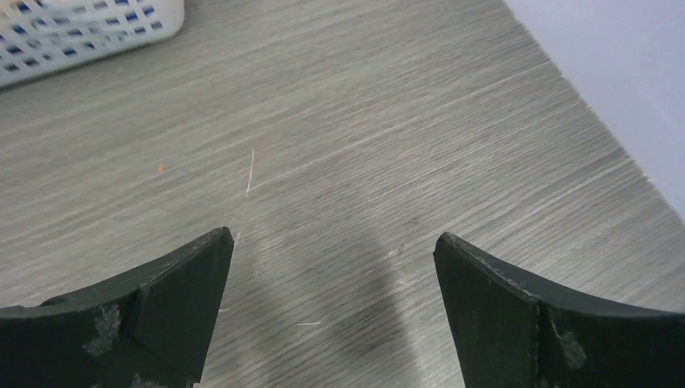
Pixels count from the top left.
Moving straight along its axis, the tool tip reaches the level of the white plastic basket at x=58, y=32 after 11.2 cm.
